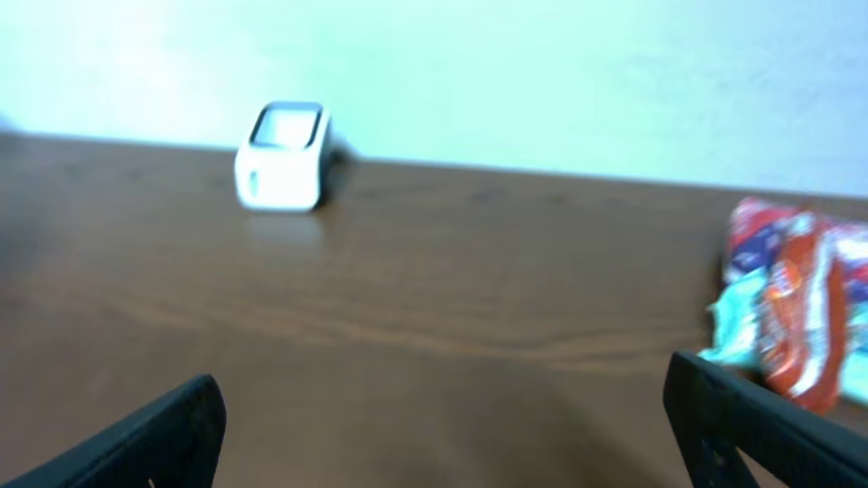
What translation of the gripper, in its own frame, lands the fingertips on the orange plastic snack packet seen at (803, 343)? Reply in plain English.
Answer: In gripper coordinates, the offset from the fingertips to the orange plastic snack packet seen at (803, 343) is 9.1 inches right, 3.9 inches down and 5.9 inches forward.
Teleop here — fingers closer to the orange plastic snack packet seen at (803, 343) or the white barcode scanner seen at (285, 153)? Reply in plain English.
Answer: Among the orange plastic snack packet seen at (803, 343) and the white barcode scanner seen at (285, 153), the end effector's fingertips are closer to the orange plastic snack packet.
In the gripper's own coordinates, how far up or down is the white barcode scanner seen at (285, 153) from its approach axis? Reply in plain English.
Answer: The up/down offset of the white barcode scanner seen at (285, 153) from the tool axis, in the gripper's frame, is 1.4 inches down.
